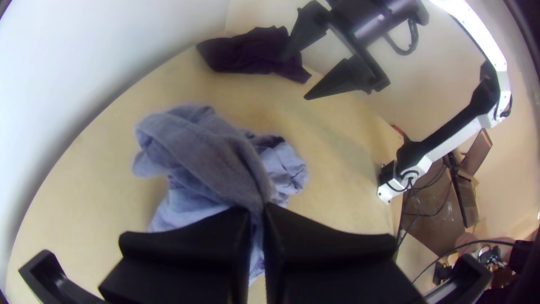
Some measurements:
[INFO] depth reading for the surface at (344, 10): 6.2 inches
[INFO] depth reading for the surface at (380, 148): 19.2 inches
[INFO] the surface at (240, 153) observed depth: 4.4 inches
